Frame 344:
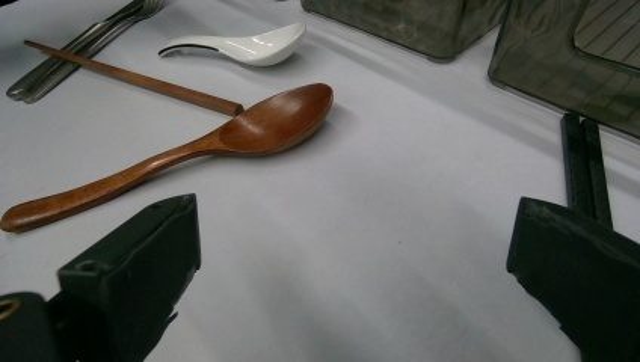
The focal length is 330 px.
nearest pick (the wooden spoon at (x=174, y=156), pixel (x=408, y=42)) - the wooden spoon at (x=174, y=156)
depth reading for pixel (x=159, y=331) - 6 cm
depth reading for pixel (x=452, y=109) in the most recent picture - 18 cm
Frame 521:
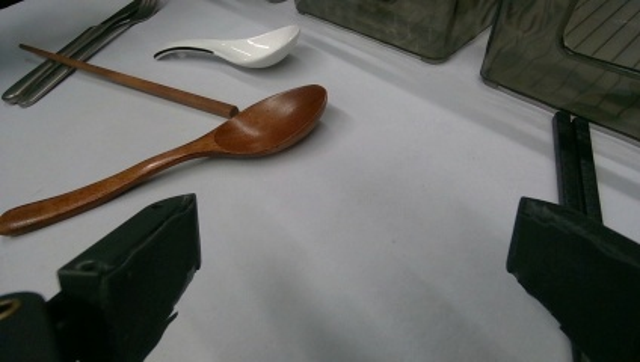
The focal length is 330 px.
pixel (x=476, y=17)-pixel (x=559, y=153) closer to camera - pixel (x=559, y=153)
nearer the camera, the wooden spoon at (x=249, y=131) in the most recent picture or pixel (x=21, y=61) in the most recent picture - the wooden spoon at (x=249, y=131) in the most recent picture
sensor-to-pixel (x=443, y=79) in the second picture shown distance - 20 cm
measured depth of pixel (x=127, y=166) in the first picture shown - 19 cm
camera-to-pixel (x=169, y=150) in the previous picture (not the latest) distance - 18 cm
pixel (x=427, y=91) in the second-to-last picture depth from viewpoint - 19 cm
